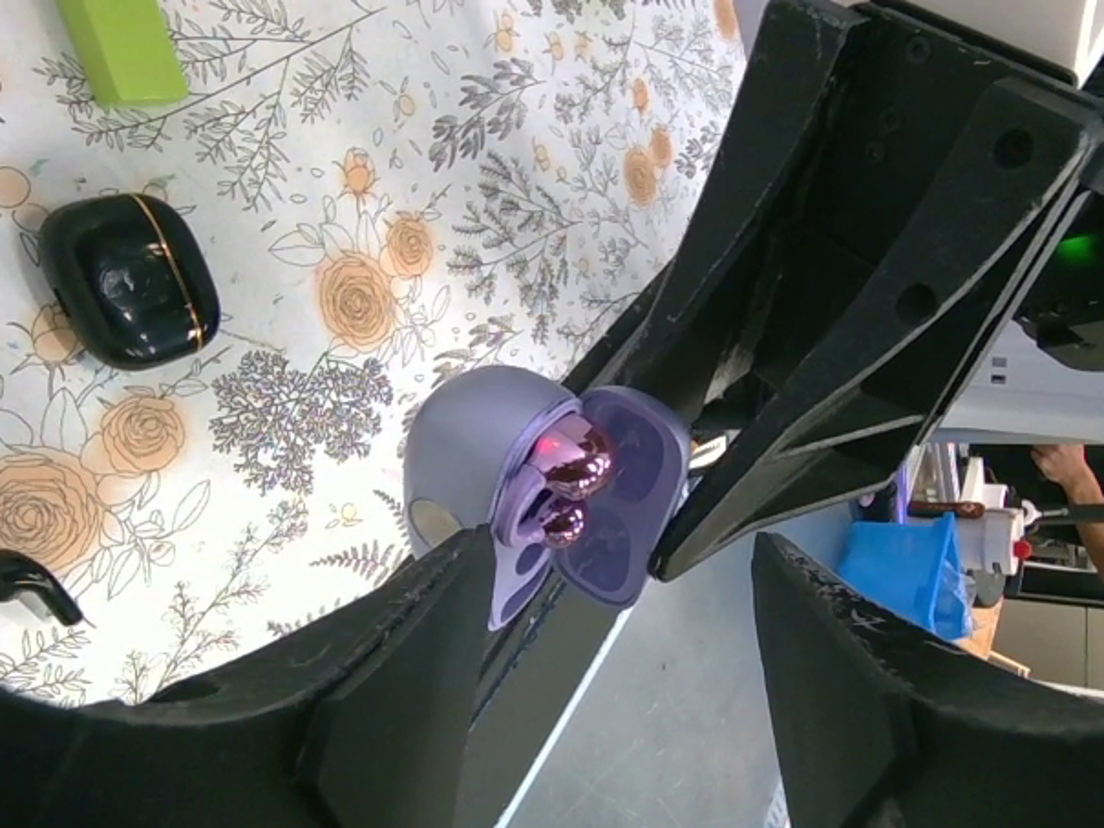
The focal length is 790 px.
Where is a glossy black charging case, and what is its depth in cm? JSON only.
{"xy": [128, 275], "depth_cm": 23.9}
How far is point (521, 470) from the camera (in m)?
0.14
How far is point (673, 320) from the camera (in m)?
0.18
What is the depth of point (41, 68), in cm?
23.8
